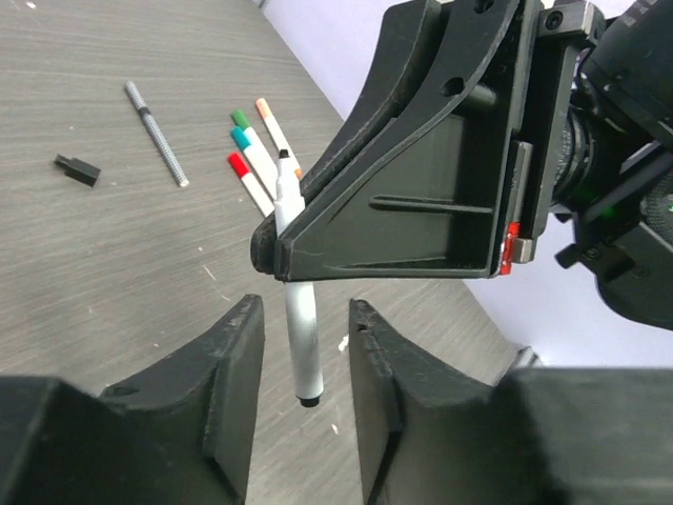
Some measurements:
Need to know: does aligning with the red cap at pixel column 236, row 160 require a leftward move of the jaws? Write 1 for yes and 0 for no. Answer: 1
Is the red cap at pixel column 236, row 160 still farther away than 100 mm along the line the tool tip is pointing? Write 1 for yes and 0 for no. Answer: 1
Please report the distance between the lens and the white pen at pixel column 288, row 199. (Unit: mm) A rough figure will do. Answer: Approx. 137 mm
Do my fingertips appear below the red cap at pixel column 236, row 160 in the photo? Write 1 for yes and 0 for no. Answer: 1
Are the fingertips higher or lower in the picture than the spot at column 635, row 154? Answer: Lower
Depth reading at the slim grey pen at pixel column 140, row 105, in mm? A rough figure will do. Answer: Approx. 449 mm
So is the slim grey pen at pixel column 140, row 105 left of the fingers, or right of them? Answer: Left
